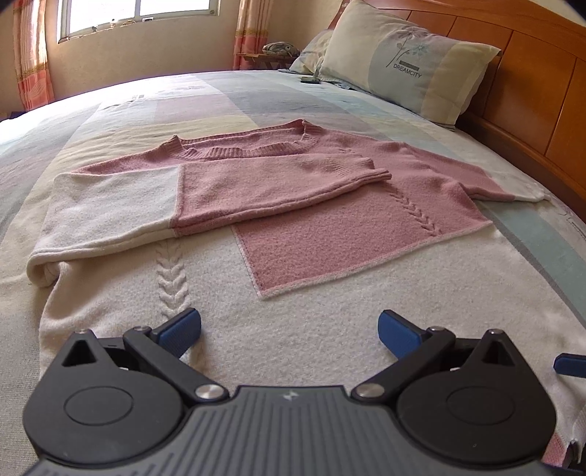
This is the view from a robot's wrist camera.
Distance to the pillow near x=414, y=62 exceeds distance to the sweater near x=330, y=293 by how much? Approx. 0.46m.
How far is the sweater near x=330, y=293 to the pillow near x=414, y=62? Approx. 0.84m.
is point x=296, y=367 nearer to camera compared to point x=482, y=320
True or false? True.
